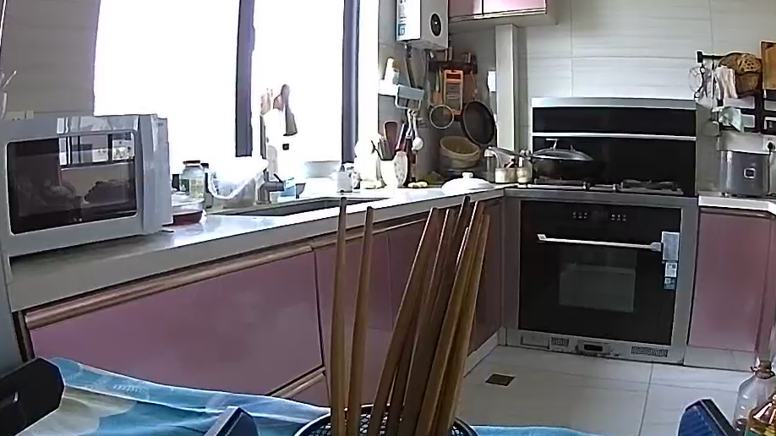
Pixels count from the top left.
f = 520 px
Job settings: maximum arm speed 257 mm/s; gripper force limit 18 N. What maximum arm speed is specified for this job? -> 257 mm/s
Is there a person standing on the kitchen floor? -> No, there is no person standing on the kitchen floor.
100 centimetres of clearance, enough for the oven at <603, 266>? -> Yes.
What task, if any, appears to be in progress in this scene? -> No clear task is visible
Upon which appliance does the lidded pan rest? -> On the stove
